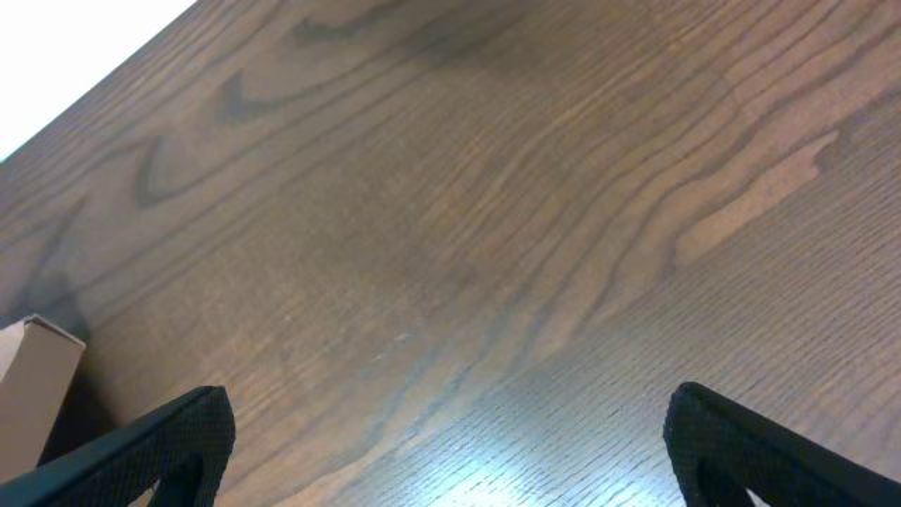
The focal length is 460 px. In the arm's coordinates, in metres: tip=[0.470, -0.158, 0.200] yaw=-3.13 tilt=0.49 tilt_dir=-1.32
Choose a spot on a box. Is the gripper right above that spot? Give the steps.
Box: pixel (42, 351)
Going straight down, the gripper lands at: (487, 319)
Error right in the image ≈ -0.297 m
Error up in the image ≈ -0.024 m
Image right, in the arm's axes = (cos(yaw), sin(yaw)) = (cos(-3.13), sin(-3.13)) = (-1.000, -0.012)
Image up, in the arm's axes = (-sin(yaw), cos(yaw)) = (0.012, -1.000)
Move = error right × image right + error up × image up = -0.297 × (-1.000, -0.012) + (-0.024) × (0.012, -1.000) = (0.297, 0.028) m
New position = tip + move = (0.470, -0.158) + (0.297, 0.028) = (0.767, -0.130) m
Length of the move = √(0.297² + 0.028²) = 0.298 m
Lined up (within 0.02 m)? 0.298 ≥ 0.02, so no
